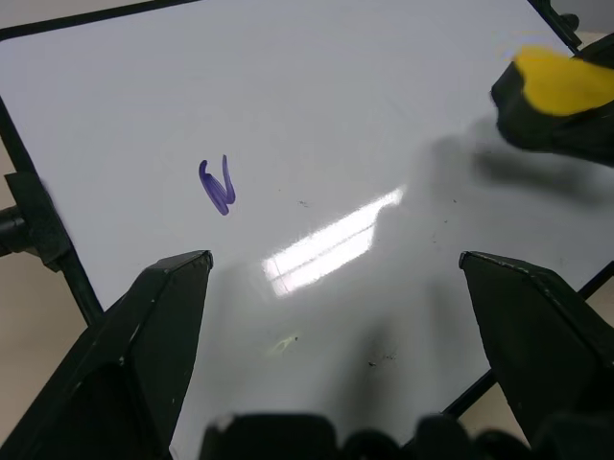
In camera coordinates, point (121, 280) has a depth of 119 mm.
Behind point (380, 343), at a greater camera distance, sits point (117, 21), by 25 mm.
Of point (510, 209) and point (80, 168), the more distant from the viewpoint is point (510, 209).
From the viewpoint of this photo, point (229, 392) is 114 mm away.
